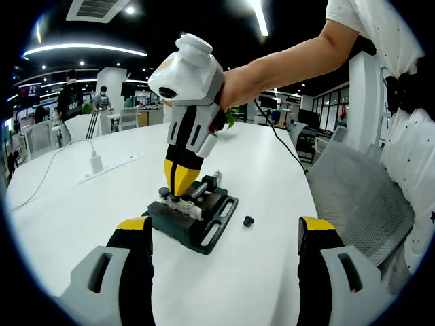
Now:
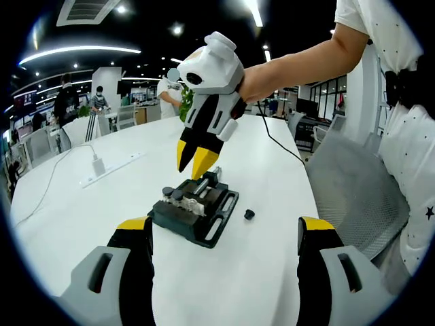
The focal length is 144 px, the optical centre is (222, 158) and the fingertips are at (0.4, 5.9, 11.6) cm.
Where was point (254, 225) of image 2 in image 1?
[253, 231]
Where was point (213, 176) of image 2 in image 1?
[212, 181]
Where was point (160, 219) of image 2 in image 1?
[155, 220]
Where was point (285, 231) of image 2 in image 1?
[283, 237]
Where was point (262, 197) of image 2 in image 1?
[261, 204]
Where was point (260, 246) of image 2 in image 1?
[259, 253]
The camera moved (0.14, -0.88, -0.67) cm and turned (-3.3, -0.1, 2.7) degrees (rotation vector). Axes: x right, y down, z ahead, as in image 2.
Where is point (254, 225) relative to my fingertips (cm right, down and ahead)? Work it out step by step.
Same point in image 1: (253, 231)
Lens distortion: too large to triangulate
Depth ≈ 23.9 cm
Right of the camera ≈ 5.8 cm
Down from the camera ≈ 12.3 cm
From the fingertips = (right, down, depth) − fingertips = (5.8, 12.3, 23.9) − (0.4, 5.9, 11.6) = (5.4, 6.4, 12.3) cm
Would closing now pinch that exact spot? no
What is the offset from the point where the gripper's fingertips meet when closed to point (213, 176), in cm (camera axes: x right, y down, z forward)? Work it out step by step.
Same point in image 1: (212, 181)
Lens distortion: small
Corrected for the turn = (212, 181) rotated by (3.3, 0.1, -2.7) degrees = (213, 173)
Disparity in y = 173 − 176 = -3 px, too small to triangulate
Depth ≈ 30.8 cm
Right of the camera ≈ -2.1 cm
Down from the camera ≈ 4.0 cm
From the fingertips = (right, down, depth) − fingertips = (-2.1, 4.0, 30.8) − (0.4, 5.9, 11.6) = (-2.5, -1.9, 19.2) cm
Would closing now pinch that exact spot? no
